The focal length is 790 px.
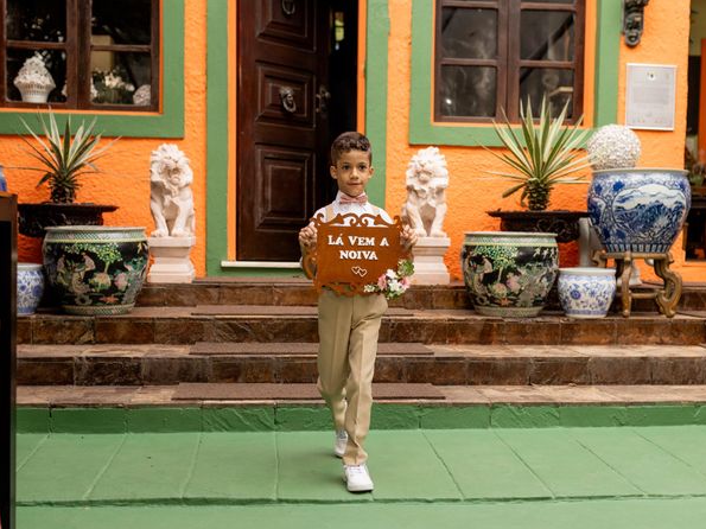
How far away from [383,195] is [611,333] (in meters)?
2.04

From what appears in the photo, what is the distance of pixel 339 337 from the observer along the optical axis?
10.6 ft

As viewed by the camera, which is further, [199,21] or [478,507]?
[199,21]

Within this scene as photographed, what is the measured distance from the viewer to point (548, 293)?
17.8 ft

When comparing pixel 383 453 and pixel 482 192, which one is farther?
pixel 482 192

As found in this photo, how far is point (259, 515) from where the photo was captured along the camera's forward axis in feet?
9.40

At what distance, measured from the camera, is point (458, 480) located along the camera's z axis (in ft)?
10.6

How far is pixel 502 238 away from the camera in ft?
17.0

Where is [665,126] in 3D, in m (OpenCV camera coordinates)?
(2.51, -1.11, 6.33)

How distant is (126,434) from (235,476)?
0.88 meters

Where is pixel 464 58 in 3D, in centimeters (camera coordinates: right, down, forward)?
(91, -167, 639)

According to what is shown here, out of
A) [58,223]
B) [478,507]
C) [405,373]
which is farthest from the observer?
[58,223]

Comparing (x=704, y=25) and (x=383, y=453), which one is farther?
(x=704, y=25)

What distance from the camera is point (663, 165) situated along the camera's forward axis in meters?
6.36

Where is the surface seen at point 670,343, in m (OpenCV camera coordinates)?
(2.10, 0.52, 5.19)

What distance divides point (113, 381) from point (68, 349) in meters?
0.48

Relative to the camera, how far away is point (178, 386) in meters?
4.29

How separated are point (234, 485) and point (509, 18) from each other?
4680 millimetres

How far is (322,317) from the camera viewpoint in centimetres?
328

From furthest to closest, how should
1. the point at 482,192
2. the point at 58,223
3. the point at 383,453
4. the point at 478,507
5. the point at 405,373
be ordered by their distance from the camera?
1. the point at 482,192
2. the point at 58,223
3. the point at 405,373
4. the point at 383,453
5. the point at 478,507

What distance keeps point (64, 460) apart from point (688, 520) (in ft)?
8.32

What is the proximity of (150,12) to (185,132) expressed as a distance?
100 centimetres

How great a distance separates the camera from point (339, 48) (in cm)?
842
